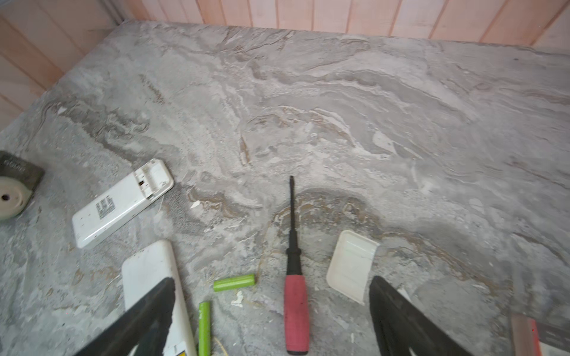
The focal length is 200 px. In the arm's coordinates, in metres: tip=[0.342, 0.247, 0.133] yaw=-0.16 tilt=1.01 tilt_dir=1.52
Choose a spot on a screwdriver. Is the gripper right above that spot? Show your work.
Screwdriver: pixel (295, 287)
Going straight down, the gripper lands at: (288, 293)
Error right in the image ≈ 0.007 m
Error up in the image ≈ 0.004 m
Image right, in the arm's axes = (cos(yaw), sin(yaw)) = (cos(-0.16), sin(-0.16)) = (0.987, -0.159)
Image up, in the arm's axes = (-sin(yaw), cos(yaw)) = (0.159, 0.987)
Move = error right × image right + error up × image up = 0.007 × (0.987, -0.159) + 0.004 × (0.159, 0.987) = (0.008, 0.003) m
Target = tip + move = (0.342, 0.247) + (0.008, 0.003) = (0.350, 0.250) m
Distance to move = √(0.008² + 0.003²) = 0.009 m
Lined up (within 0.02 m)? 0.009 < 0.02, so yes
